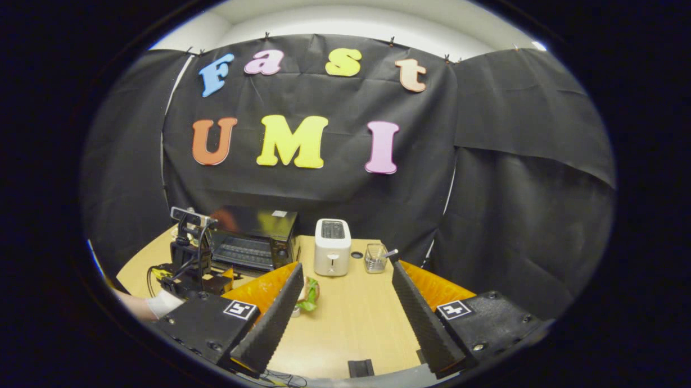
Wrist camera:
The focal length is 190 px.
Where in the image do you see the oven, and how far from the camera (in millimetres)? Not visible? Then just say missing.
column 256, row 236, 485 mm
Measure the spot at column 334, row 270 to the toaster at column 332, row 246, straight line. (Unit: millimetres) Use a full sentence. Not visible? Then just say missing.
The segment joining the spot at column 334, row 270 and the toaster at column 332, row 246 has a length of 117 mm.
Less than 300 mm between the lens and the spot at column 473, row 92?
nope
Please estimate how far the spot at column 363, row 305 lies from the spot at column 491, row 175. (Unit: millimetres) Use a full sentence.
distance from the spot at column 363, row 305 to the spot at column 491, row 175 is roughly 818 mm
